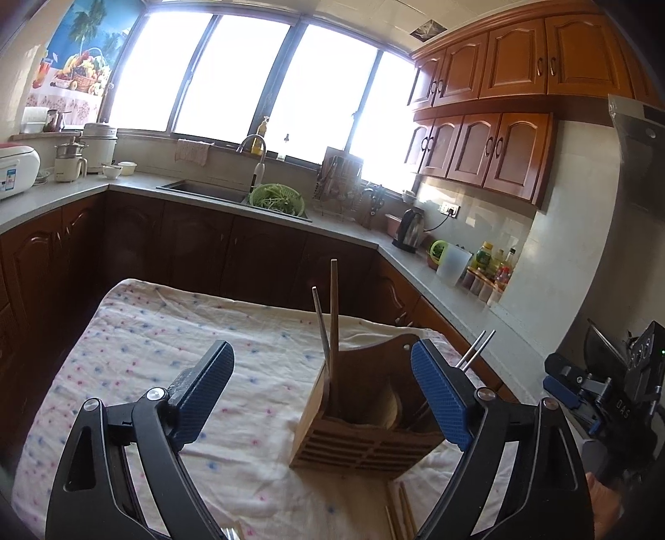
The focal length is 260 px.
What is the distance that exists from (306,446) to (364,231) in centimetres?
135.8

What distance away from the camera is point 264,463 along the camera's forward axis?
0.747 ft

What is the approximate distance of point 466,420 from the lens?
0.201ft

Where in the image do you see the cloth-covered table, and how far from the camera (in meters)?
(166,332), 0.360 meters

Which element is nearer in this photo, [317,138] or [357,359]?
[357,359]

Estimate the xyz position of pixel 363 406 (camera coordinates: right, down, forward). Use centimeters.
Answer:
(4.7, 14.7, 25.1)

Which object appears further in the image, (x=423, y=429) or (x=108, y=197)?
(x=108, y=197)

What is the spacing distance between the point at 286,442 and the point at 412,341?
196 millimetres

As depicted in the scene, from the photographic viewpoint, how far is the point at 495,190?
873 mm

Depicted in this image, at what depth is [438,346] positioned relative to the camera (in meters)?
0.569

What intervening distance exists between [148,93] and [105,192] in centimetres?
104.7

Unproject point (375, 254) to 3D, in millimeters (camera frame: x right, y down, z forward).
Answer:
(281, -93, 1276)

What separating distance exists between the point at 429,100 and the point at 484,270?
1066mm

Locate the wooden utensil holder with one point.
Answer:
[366,420]

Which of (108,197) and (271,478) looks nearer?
(271,478)

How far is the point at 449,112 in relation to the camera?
1.141 meters

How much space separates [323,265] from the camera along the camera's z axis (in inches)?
50.09

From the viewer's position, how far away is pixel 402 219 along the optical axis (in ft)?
4.236

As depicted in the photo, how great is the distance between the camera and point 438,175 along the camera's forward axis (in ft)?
4.166
